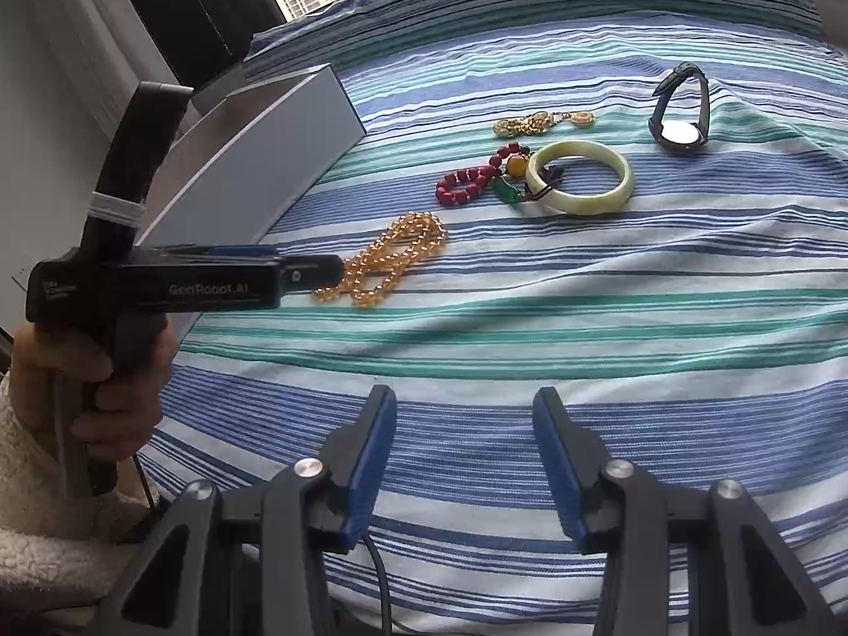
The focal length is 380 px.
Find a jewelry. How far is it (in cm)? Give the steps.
Position in the image: (422, 226)
Endpoints: (346, 294), (434, 216)
Apparent span = √((434 − 346)² + (294 − 216)²) = 118 px
Real span ≈ 8.5 cm
Distance = focal length × real span ÷ apparent span = 380 × 8.5 ÷ 118 = 27.4 cm
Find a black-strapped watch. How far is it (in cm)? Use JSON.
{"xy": [677, 136], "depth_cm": 25.5}
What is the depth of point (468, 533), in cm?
15.3
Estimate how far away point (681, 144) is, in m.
0.249
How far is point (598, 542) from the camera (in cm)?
6.4
